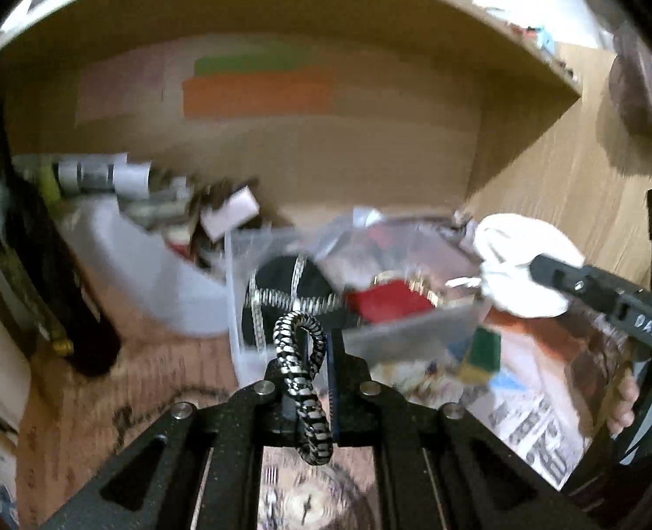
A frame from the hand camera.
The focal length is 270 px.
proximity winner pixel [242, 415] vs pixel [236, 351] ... pixel [242, 415]
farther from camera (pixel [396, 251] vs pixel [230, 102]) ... pixel [396, 251]
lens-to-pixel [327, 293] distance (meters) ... 0.206
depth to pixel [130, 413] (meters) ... 0.163
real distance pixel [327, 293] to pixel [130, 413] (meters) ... 0.210
